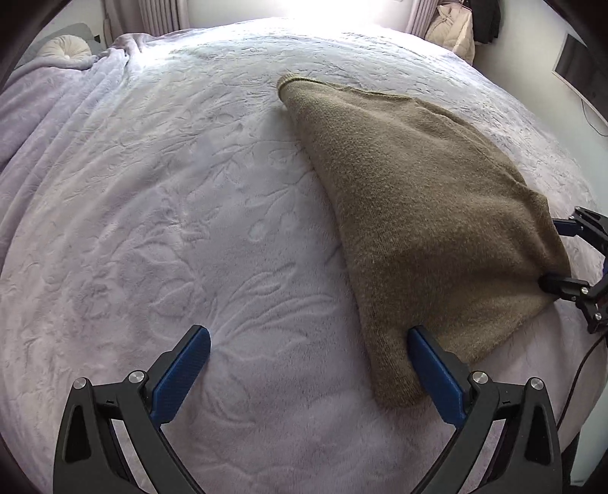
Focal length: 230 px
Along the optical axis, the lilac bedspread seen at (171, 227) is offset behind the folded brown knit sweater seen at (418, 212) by 4 centimeters.
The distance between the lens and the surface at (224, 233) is 15 centimeters.
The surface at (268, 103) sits 23 centimeters from the camera.
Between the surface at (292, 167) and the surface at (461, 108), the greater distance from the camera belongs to the surface at (461, 108).
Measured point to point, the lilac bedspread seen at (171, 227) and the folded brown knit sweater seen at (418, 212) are 16 centimeters apart.
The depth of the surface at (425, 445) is 9 centimeters.
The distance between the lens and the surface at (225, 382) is 10 centimeters.
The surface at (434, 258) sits 11 centimeters from the camera.
